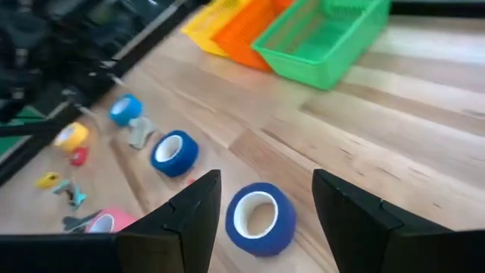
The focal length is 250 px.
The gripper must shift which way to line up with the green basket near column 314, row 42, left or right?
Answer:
right
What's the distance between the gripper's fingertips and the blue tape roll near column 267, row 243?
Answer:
approximately 11.5 cm
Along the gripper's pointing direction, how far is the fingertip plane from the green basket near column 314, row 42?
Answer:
approximately 28.7 cm
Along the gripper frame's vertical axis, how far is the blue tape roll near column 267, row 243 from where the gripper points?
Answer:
9.7 cm down
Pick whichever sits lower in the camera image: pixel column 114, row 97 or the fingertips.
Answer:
the fingertips
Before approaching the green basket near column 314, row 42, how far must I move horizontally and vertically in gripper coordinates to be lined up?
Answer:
8.5 cm right; 6.0 cm up
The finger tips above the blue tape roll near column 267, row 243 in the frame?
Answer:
yes
